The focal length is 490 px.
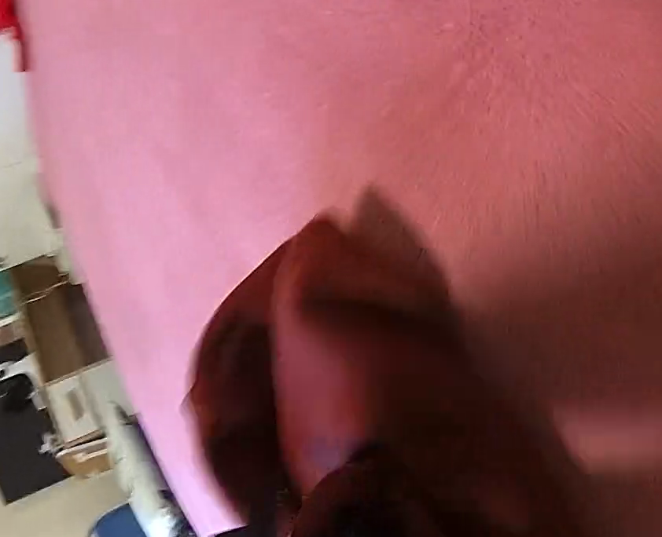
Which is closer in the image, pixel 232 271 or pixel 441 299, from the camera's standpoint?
pixel 441 299

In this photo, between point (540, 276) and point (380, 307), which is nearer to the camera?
point (540, 276)

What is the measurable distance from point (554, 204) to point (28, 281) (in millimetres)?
1904

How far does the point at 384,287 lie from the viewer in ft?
0.35

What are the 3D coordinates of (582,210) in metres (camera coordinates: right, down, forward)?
(0.037, -0.010, 0.066)

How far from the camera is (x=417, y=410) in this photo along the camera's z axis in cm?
9.9

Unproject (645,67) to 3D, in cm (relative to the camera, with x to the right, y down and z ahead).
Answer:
(4.1, -2.9, 5.0)

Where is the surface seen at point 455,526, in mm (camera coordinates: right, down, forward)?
(31, 60, 102)

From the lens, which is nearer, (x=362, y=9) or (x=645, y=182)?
(x=645, y=182)

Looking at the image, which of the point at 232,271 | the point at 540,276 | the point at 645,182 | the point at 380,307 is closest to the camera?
the point at 645,182

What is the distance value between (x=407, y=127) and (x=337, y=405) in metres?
0.06

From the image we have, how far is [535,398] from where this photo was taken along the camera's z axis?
84mm

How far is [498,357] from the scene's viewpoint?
89 mm

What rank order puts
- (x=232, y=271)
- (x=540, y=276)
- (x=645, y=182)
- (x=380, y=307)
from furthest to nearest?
(x=232, y=271) → (x=380, y=307) → (x=540, y=276) → (x=645, y=182)

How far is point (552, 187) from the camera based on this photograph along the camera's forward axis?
0.07 metres

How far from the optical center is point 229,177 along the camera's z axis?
6.77 inches

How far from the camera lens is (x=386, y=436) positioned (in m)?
0.10

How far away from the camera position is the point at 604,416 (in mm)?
70

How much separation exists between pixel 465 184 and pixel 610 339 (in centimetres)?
3.6

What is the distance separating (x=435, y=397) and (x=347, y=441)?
22mm

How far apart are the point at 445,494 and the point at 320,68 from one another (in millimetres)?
104

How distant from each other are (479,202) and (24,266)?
1.89m

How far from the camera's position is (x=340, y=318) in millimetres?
103
